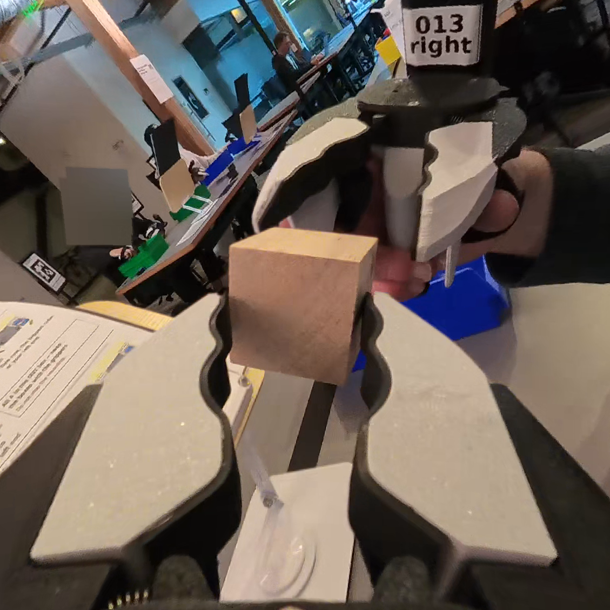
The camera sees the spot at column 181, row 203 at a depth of 286.3 cm.
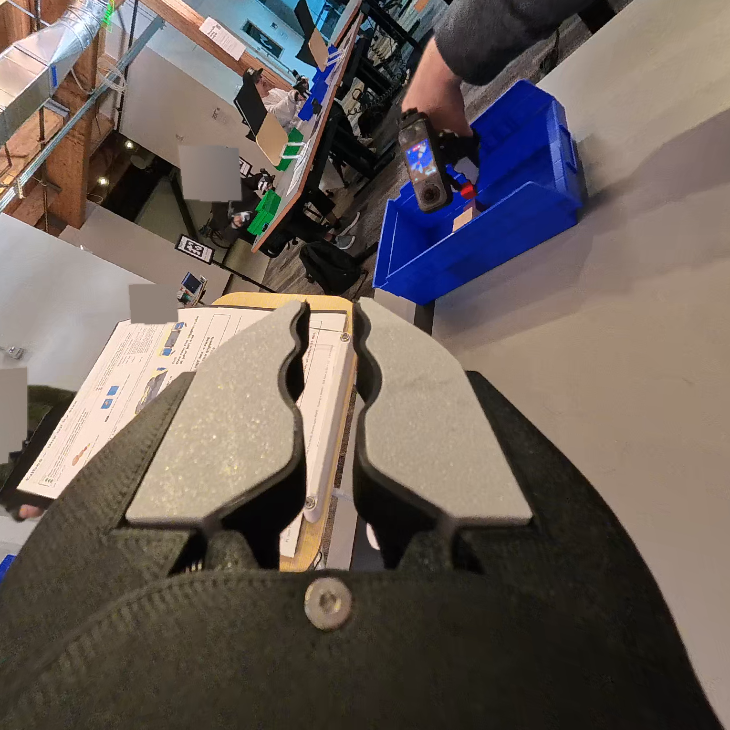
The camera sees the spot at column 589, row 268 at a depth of 44.8 cm.
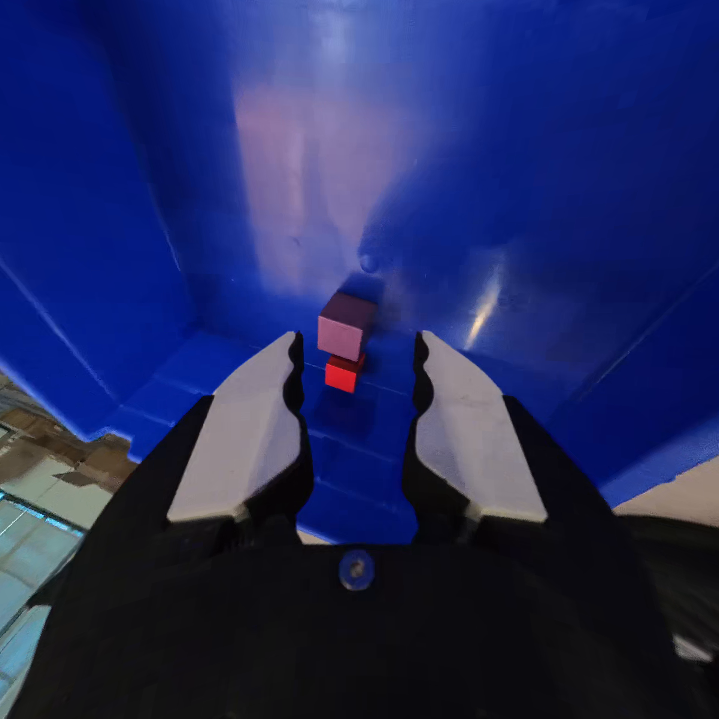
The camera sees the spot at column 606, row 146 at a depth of 10.0 cm.
